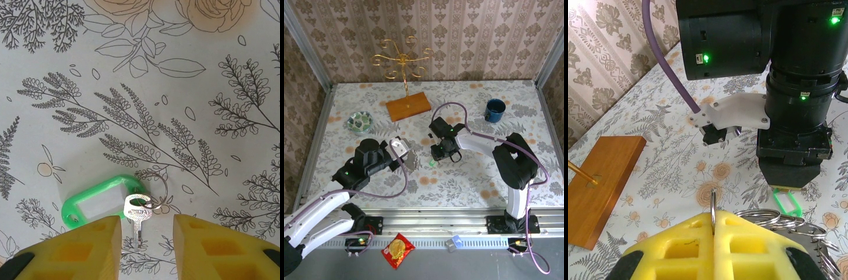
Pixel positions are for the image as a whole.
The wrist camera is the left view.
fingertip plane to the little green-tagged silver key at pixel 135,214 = 2.0 cm
